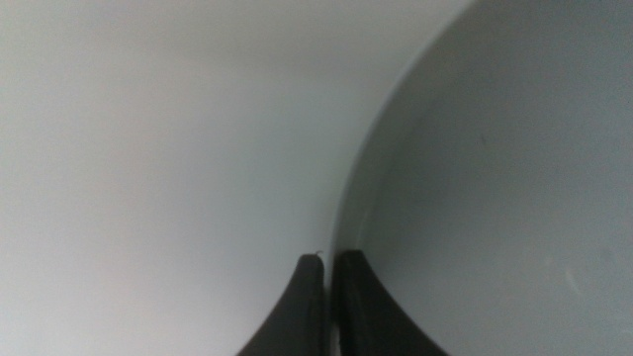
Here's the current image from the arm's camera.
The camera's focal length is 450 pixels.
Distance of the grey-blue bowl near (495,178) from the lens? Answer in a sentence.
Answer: The distance from the camera to the grey-blue bowl near (495,178) is 0.115 m.
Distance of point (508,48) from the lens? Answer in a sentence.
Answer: The distance from the camera to point (508,48) is 0.106 m.
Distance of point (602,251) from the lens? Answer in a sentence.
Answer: The distance from the camera to point (602,251) is 0.120 m.
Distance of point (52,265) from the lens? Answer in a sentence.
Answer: The distance from the camera to point (52,265) is 0.120 m.
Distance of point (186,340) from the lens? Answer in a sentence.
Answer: The distance from the camera to point (186,340) is 0.130 m.
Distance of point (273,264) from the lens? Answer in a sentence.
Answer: The distance from the camera to point (273,264) is 0.125 m.
